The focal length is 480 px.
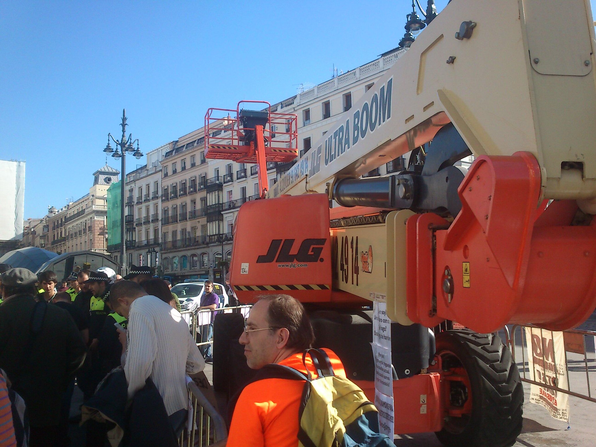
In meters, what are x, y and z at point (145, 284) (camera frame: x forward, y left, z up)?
(4.11, 1.32, -0.53)

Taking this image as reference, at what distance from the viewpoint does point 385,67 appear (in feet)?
98.1

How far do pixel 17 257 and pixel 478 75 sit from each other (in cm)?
2614

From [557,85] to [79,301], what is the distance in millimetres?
6787

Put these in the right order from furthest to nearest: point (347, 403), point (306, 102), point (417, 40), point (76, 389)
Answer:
1. point (306, 102)
2. point (76, 389)
3. point (417, 40)
4. point (347, 403)

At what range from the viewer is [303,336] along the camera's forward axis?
2.09 m

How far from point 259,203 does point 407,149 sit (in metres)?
1.66

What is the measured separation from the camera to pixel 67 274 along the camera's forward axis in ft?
68.2

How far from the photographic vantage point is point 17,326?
12.3 ft

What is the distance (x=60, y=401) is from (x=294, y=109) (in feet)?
120

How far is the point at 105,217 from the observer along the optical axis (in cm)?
7300

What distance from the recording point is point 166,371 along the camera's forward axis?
3203 millimetres

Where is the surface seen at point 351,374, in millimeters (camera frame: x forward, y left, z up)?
(3936, -440, -1248)

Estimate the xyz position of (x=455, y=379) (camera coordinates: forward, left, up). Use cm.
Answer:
(448, -149, -148)

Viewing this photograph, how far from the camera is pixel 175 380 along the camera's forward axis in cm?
325

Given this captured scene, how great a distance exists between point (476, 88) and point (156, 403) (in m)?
2.52

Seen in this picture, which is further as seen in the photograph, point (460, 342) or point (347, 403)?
point (460, 342)

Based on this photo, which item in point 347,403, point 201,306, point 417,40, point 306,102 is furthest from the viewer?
point 306,102

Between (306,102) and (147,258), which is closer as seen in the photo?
(306,102)

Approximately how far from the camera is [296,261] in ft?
14.0

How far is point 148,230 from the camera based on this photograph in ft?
213

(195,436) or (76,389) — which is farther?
(76,389)

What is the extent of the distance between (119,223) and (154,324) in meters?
42.6
